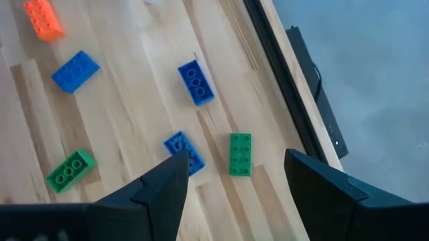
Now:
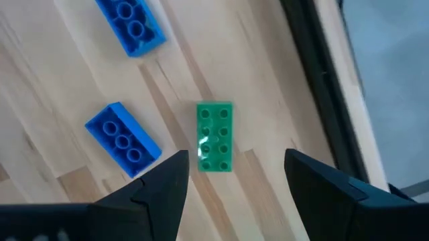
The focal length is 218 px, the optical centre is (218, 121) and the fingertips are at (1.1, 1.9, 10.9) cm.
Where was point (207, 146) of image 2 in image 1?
[236, 158]
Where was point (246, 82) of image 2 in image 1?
[258, 122]
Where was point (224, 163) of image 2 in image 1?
[246, 169]
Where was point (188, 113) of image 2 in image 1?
[223, 143]
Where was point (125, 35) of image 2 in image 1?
[194, 94]
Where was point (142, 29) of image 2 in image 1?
[203, 91]
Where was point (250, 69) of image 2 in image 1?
[261, 115]
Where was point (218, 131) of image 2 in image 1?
[242, 149]
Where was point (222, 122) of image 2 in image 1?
[245, 143]
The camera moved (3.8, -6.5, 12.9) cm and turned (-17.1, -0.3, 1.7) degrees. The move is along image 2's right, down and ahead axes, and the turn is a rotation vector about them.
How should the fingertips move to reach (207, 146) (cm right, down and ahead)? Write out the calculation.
Same point in image 1: (236, 158)
Lens distortion: small
With the camera's turn undone = (236, 158) rotated by (17.1, 0.3, -1.7) degrees = (237, 92)
Disparity in y = 92 - 146 = -54 px
Pixels from centre = 92 - 121 = -29 px
Depth = (focal length * move down - pixels from centre * move ahead) / disparity = (218 * (-6.5) - (-29) * 12.9) / (-54) = (-1417 - (-374.1)) / (-54) = -1042.9 / (-54) = 19.3 cm
Right of the camera = (x - centre x) * depth / focal length = (207 - 218) * 19.3 / 218 = -1.0 cm
Down from the camera = (y - centre y) * depth / focal length = (146 - 121) * 19.3 / 218 = 2.2 cm
Offset = (right, down, depth) - fingertips = (-1.0, 2.2, 19.3) - (1.1, 1.9, 10.9) = (-2.1, 0.3, 8.4) cm
Between the fingers? no
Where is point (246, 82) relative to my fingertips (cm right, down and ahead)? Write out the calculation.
Same point in image 1: (258, 122)
Lens distortion: small
With the camera's turn undone = (258, 122) rotated by (17.1, 0.3, -1.7) degrees = (260, 54)
Disparity in y = 54 - 82 = -28 px
Pixels from centre = 54 - 121 = -67 px
Depth = (focal length * move down - pixels from centre * move ahead) / disparity = (218 * (-6.5) - (-67) * 12.9) / (-28) = (-1417 - (-864.3)) / (-28) = -552.7 / (-28) = 19.7 cm
Right of the camera = (x - centre x) * depth / focal length = (246 - 218) * 19.7 / 218 = 2.5 cm
Down from the camera = (y - centre y) * depth / focal length = (82 - 121) * 19.7 / 218 = -3.5 cm
Offset = (right, down, depth) - fingertips = (2.5, -3.5, 19.7) - (1.1, 1.9, 10.9) = (1.4, -5.4, 8.8) cm
Between the fingers? no
